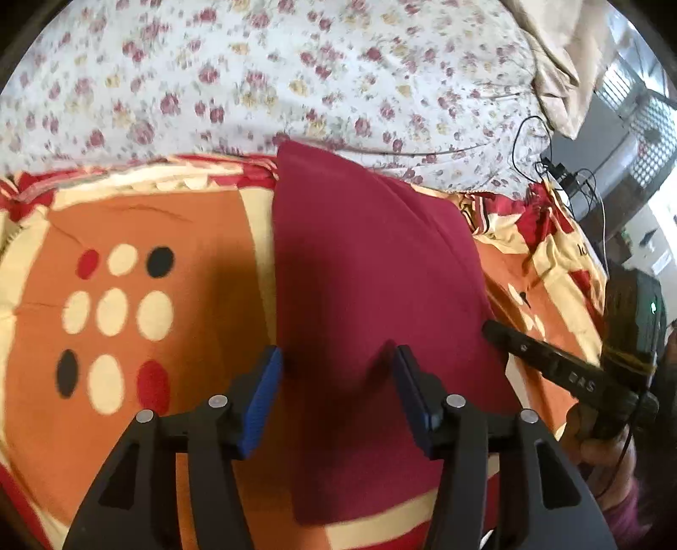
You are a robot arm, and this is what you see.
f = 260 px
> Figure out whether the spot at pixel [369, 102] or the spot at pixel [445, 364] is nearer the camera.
The spot at pixel [445, 364]
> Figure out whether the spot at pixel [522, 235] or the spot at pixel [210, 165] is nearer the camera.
The spot at pixel [210, 165]
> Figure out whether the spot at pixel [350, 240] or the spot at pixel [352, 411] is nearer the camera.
The spot at pixel [352, 411]
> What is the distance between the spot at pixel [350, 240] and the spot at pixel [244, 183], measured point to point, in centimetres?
Approx. 18.7 centimeters
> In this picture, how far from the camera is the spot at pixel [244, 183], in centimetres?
Approx. 26.6 centimeters
